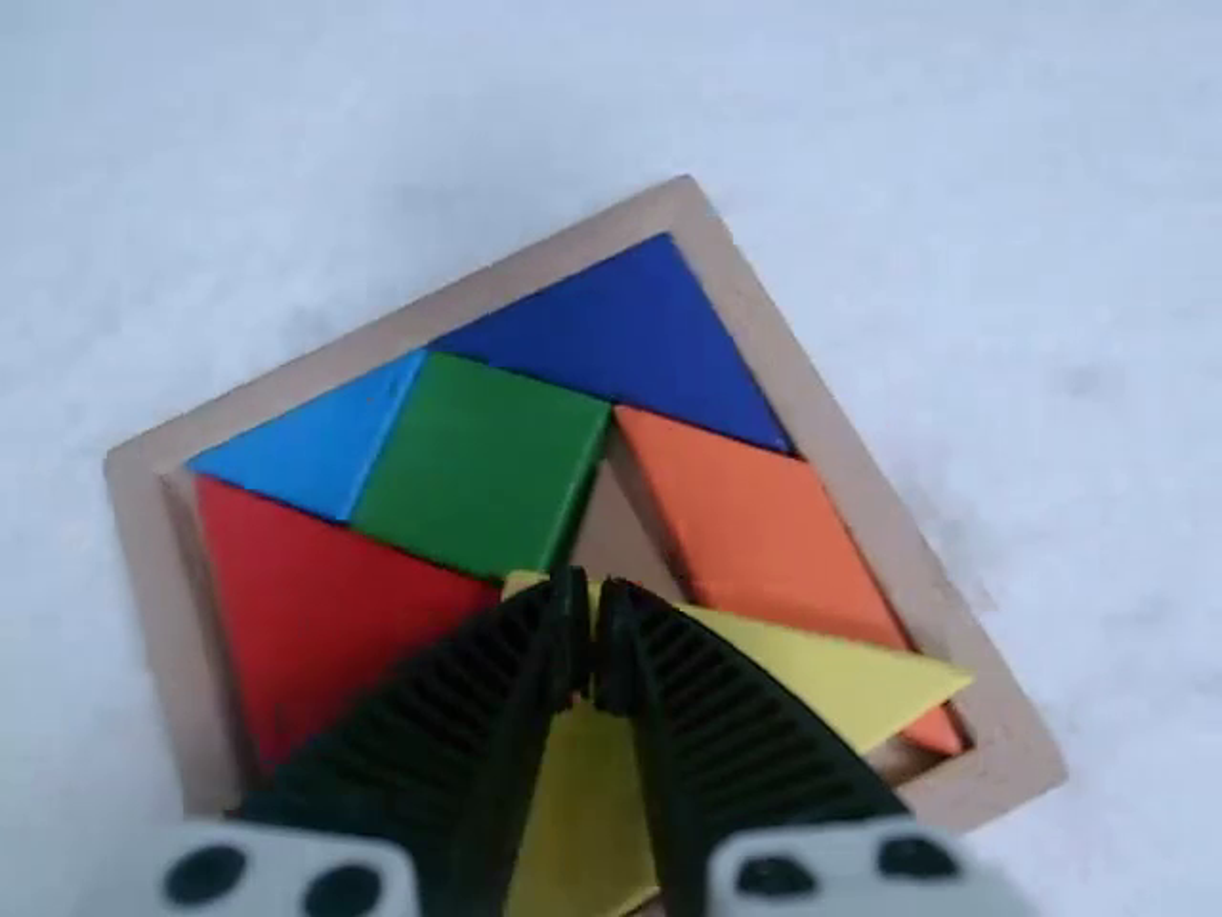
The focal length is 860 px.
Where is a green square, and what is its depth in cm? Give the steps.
Pixel: (482, 472)
Endpoints: (446, 563), (516, 376)
Apparent span = sqrt((516 - 446)**2 + (563 - 376)**2) = 200 px
Real span ~ 3.6 cm
Distance from the camera = focal length * real span / apparent span = 860 * 3.6 / 200 = 15.5 cm
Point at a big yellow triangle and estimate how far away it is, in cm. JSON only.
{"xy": [583, 858], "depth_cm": 12.8}
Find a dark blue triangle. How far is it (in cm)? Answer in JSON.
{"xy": [625, 333], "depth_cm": 15.9}
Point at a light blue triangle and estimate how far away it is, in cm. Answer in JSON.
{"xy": [308, 459], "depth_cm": 15.9}
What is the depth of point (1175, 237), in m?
0.163
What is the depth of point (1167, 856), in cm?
13.0
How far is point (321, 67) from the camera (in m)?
0.190
